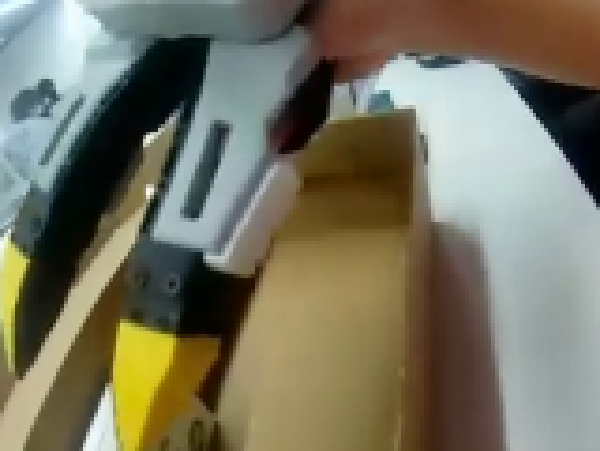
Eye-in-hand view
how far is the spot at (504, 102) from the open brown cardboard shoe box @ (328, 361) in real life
42.4 centimetres.
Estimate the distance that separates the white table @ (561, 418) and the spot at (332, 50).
18.8 centimetres.
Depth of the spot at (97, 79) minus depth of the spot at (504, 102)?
-34.4 centimetres.
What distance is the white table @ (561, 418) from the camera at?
15.1 centimetres.
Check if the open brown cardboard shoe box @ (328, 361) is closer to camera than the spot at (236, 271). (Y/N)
N.
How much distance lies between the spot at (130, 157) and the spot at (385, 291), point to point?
17.5 centimetres.
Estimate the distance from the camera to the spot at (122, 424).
10.5 centimetres.
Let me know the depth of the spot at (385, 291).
25.4 centimetres.
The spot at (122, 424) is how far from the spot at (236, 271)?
5.8 centimetres.
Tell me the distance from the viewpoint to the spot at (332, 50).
13.0 centimetres.
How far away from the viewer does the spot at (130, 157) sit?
14.3 centimetres.
